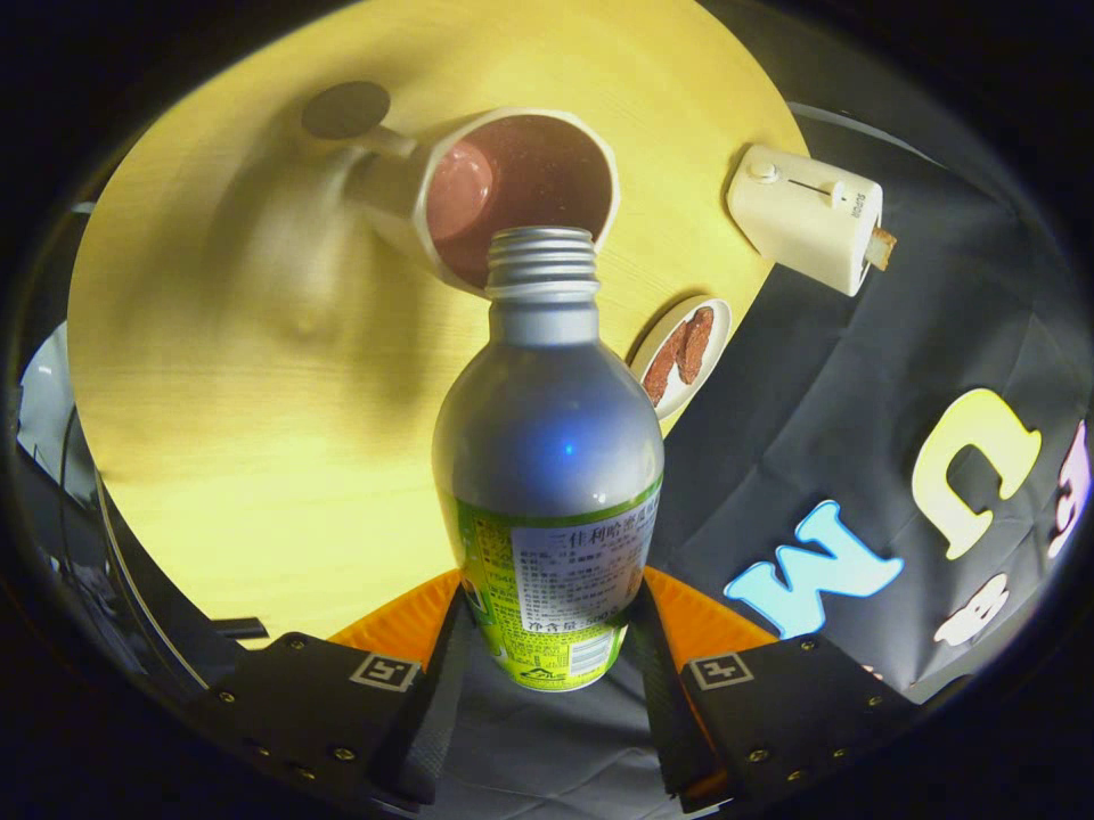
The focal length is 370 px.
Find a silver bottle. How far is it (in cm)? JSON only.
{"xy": [547, 434], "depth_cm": 7.7}
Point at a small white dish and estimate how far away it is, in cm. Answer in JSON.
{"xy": [678, 394], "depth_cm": 52.9}
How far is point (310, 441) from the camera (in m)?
0.230
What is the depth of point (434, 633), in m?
0.090
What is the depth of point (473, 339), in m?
0.269
